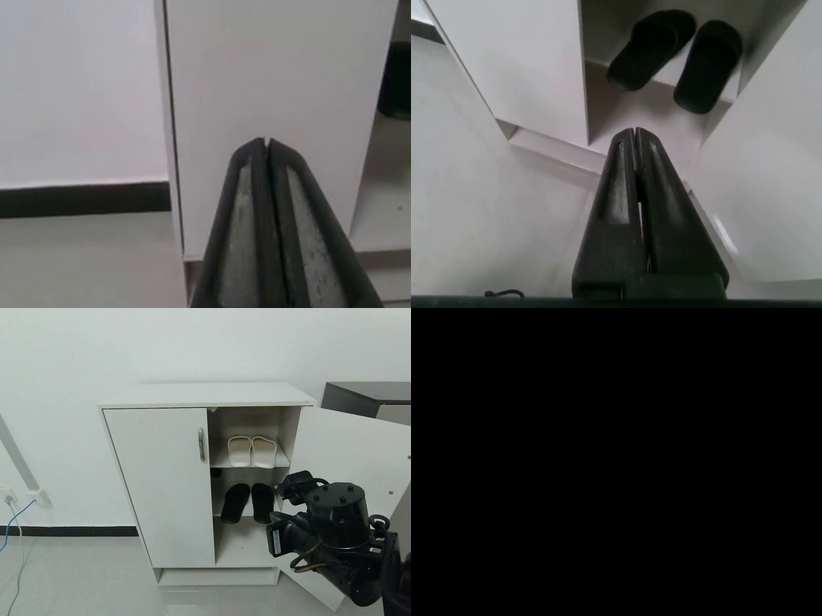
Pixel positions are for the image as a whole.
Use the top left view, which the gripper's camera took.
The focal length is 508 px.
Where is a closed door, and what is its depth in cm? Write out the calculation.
Location: (271, 34)
Edge pixels: (172, 77), (380, 77)
Apparent span = 380 - 172 = 208 px
Actual span ≈ 24.4 cm
Depth = focal length * actual span / apparent span = 508 * 24.4 / 208 = 59.6 cm
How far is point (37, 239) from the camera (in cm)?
99.3
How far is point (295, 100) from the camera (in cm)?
60.3
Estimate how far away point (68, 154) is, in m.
0.959
